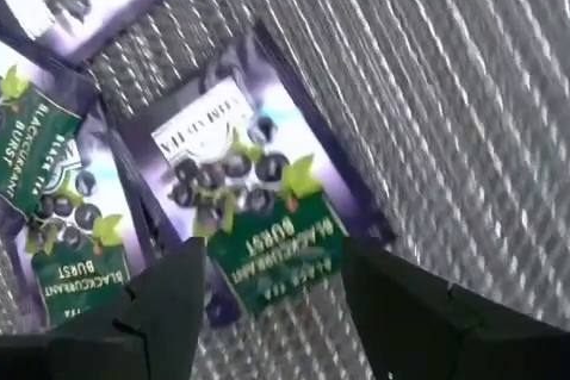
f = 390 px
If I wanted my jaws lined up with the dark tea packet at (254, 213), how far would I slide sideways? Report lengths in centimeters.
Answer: 0.7 cm left
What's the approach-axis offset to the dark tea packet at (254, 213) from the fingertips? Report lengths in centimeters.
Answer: 2.1 cm
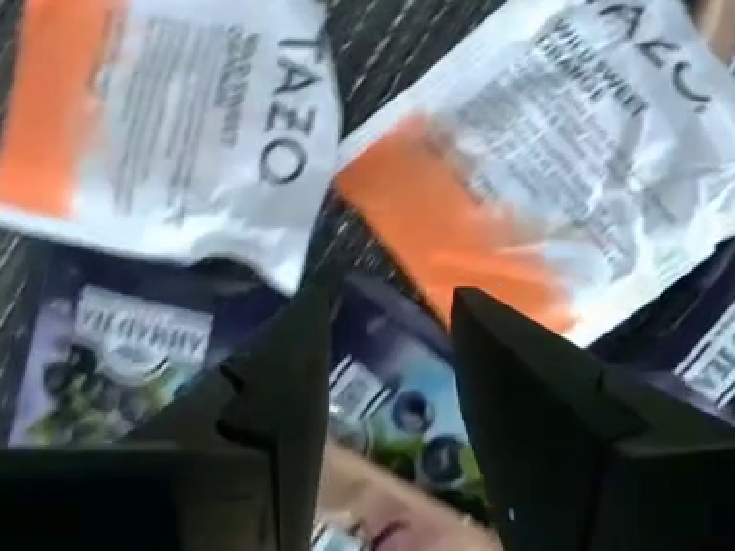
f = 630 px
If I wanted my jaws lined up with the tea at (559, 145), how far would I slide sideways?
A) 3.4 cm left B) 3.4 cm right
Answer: B) 3.4 cm right
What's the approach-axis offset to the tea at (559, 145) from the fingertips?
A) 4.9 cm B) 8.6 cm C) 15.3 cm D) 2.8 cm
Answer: D) 2.8 cm
